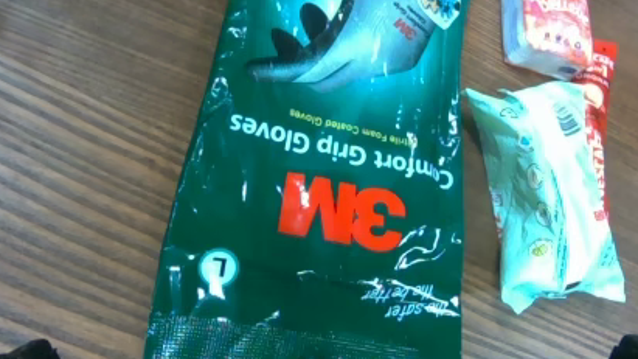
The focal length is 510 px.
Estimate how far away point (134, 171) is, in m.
0.215
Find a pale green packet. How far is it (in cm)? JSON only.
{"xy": [558, 244], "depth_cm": 24.4}
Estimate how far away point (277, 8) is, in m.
0.243
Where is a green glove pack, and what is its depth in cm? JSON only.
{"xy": [306, 294], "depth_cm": 21.6}
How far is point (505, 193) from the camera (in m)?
0.272
